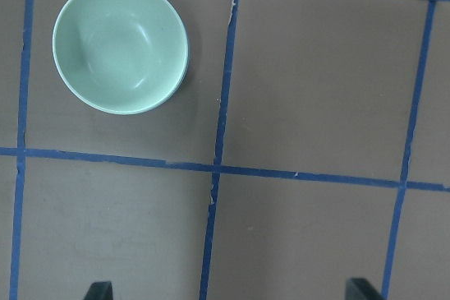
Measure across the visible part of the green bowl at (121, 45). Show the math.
Physical size: about 14.0 cm
Edges: (52, 46), (188, 46)
Size in pixels = 188 - 52 = 136 px
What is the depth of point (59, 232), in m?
0.479
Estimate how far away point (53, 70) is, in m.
0.460
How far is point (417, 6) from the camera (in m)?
0.467
